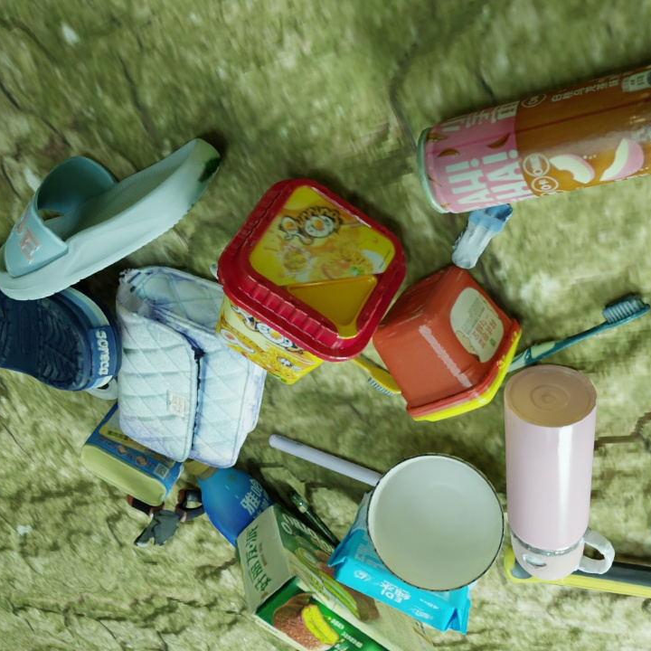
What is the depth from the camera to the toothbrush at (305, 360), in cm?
69.4
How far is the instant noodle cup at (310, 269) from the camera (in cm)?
60.8
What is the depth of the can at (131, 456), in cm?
85.3
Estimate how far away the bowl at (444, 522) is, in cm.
73.0
